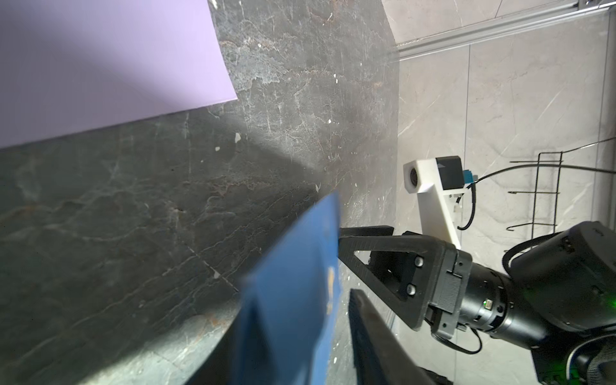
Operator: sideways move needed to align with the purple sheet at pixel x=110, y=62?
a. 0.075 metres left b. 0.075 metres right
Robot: a
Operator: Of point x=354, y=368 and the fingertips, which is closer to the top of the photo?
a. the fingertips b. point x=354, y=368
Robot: a
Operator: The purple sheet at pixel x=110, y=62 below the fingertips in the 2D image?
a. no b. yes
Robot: a
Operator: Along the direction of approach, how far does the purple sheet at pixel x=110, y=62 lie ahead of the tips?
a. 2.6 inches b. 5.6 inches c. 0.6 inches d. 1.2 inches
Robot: d
